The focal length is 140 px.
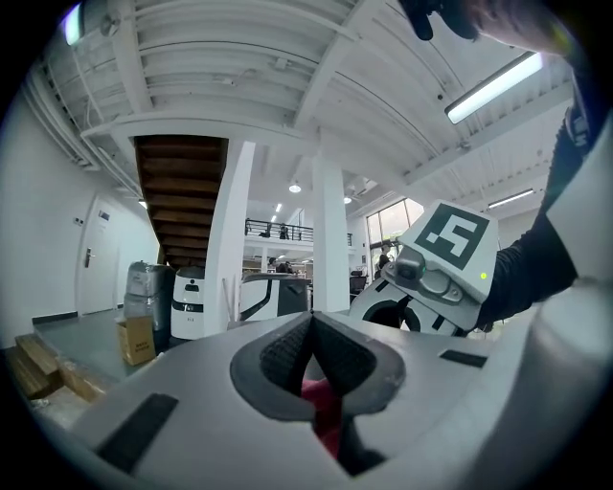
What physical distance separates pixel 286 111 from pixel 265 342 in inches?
71.59

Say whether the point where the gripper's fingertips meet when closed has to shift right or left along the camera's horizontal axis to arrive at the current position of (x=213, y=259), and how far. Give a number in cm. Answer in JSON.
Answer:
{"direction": "left", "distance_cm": 73.1}

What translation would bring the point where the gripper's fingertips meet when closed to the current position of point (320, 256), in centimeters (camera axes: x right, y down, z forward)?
(8.3, 7.1, 106.1)

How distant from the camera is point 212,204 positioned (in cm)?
180.5

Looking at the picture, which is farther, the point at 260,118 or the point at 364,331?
the point at 260,118

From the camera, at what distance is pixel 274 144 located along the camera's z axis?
4.391 feet

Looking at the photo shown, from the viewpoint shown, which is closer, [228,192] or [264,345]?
[264,345]

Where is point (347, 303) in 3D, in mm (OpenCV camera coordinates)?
(298, 497, 1062)

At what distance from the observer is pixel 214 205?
1.81 metres

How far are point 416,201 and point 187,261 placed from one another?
4.52m

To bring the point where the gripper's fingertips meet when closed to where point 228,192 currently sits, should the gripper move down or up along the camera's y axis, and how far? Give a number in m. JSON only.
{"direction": "up", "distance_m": 0.465}

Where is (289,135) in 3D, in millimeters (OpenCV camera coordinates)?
(-193, -1049, 1243)

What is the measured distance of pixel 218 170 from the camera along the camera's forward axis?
154.8cm

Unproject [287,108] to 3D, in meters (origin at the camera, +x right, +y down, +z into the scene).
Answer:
(-0.219, -1.359, 1.166)

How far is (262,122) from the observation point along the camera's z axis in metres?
1.09

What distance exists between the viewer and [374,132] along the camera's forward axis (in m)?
1.38

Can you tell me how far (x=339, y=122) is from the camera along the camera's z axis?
4.272 feet

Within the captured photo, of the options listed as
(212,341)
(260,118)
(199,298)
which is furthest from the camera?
(199,298)

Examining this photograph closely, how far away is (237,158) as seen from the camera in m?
1.20

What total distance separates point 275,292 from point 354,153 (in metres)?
1.88

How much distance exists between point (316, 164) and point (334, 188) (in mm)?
393

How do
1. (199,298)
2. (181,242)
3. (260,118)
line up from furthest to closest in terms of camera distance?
1. (181,242)
2. (199,298)
3. (260,118)

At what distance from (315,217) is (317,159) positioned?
2.129 feet

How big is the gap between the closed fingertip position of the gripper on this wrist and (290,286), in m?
1.33

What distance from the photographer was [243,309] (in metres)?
1.24

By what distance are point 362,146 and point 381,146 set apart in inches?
10.20

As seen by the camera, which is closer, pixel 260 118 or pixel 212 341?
pixel 212 341
